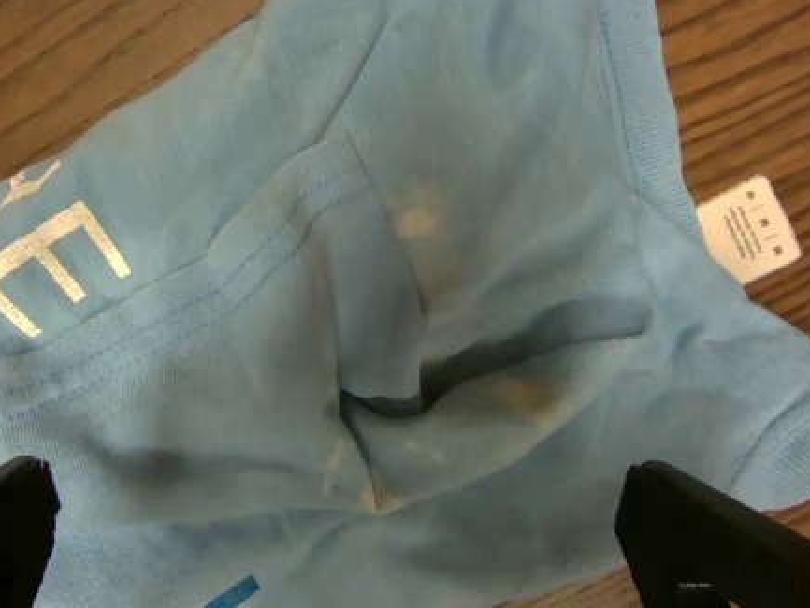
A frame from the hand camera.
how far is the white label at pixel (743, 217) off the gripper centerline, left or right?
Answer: right by 11.4 centimetres
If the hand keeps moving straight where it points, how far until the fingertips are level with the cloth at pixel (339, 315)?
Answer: 6.6 centimetres
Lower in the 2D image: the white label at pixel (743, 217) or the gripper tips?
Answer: the gripper tips
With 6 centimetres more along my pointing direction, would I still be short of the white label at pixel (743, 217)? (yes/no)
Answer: yes
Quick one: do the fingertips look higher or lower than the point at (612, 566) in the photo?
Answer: higher
